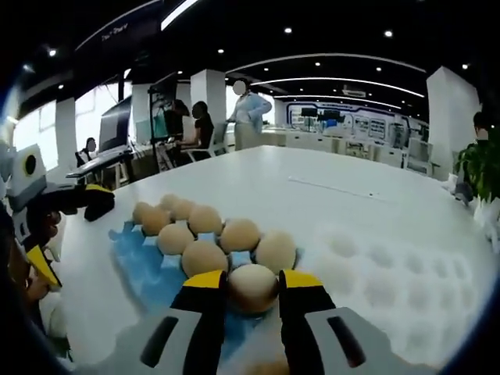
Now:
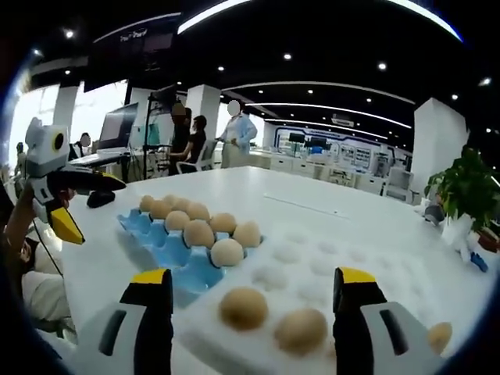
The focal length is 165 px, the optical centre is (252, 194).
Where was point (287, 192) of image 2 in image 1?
[312, 172]
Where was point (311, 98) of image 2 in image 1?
[319, 71]
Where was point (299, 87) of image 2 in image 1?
[305, 61]
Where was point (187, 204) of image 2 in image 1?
[191, 208]
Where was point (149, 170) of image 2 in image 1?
[161, 162]
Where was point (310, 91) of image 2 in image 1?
[317, 64]
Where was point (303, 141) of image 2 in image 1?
[316, 115]
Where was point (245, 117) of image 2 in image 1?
[254, 96]
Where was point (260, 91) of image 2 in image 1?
[266, 69]
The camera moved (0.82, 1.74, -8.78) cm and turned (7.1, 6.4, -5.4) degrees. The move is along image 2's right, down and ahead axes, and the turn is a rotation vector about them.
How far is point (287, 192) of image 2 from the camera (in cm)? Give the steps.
Same point in image 1: (312, 172)
Lens distortion: small
Without the rotation = (312, 172) rotated by (-7.1, -6.4, 5.4) degrees = (292, 198)
Shift in y = 198 - 192 = 6 px, too small to triangulate
Depth ≈ 65.5 cm
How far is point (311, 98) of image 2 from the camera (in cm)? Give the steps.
Same point in image 1: (319, 71)
Lens distortion: too large to triangulate
Depth ≈ 444.4 cm
